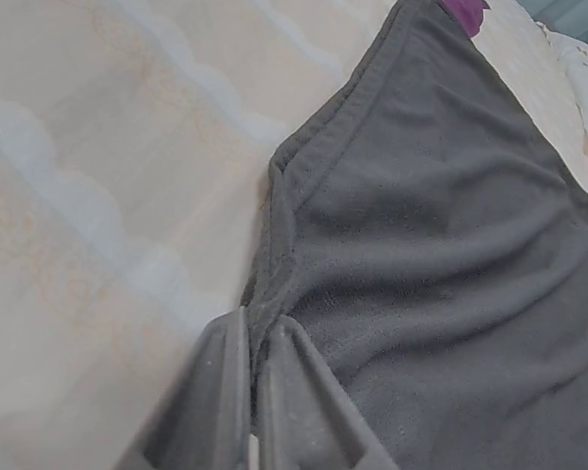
How far is the spot at [433, 228] from me, looking through this camera, in meters? 0.199 m, roughly.
Is the spot at [213, 127] less than 0.08 m from the camera? Answer yes or no. no
Find the depth of the spot at [96, 340]. Use meters. Its depth is about 0.101 m.
At what distance from the camera does the spot at [22, 370] appear, in meters? The camera is 0.088 m from the spot at [22, 370].
